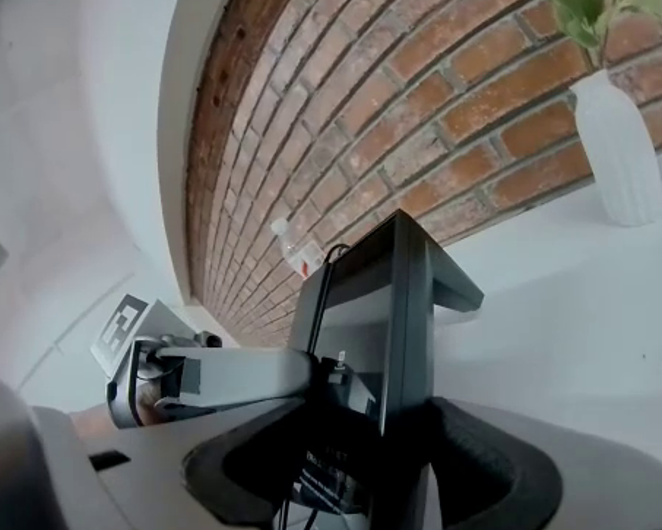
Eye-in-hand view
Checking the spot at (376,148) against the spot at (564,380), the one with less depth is the spot at (564,380).
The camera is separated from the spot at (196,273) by 1647 millimetres.
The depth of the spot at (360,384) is 87 millimetres.
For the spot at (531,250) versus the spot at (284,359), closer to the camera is the spot at (284,359).
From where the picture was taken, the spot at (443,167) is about 308 millimetres away.
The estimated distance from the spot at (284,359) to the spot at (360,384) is 44 millimetres.
